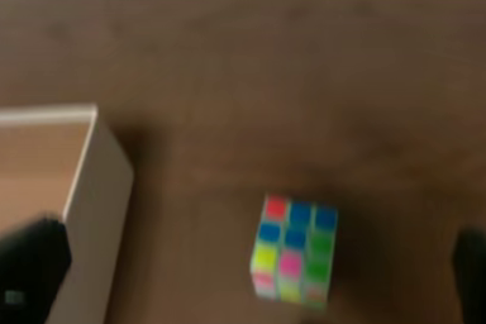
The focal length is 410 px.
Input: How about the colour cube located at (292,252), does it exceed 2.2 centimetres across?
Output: Yes.
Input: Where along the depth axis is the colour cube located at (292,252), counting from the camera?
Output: About 288 millimetres.
